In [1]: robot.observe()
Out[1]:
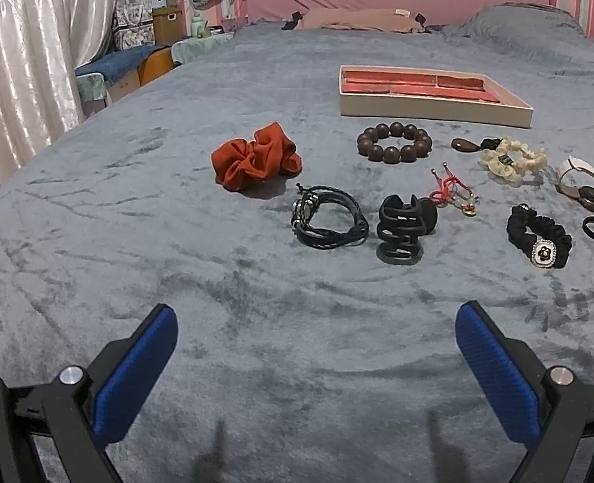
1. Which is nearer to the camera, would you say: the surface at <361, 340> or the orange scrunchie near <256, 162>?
surface at <361, 340>
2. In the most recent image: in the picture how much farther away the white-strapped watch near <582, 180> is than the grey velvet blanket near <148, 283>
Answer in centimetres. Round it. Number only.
8
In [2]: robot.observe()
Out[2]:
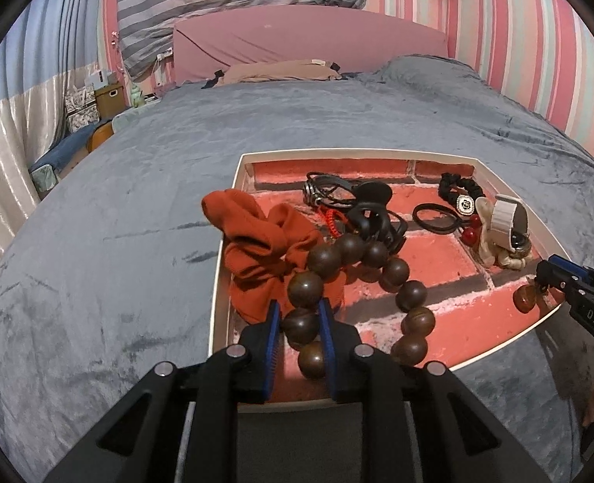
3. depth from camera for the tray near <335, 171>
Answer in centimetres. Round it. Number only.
27
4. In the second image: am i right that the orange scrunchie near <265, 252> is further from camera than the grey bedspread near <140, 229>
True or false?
False
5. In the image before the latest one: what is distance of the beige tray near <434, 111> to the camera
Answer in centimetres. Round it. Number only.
46
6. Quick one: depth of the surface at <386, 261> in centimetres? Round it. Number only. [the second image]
15
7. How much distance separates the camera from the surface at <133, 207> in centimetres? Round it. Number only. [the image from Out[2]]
24
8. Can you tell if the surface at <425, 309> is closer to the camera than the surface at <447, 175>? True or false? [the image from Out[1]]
True
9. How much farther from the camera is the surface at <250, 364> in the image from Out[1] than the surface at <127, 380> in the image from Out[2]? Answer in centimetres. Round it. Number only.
9
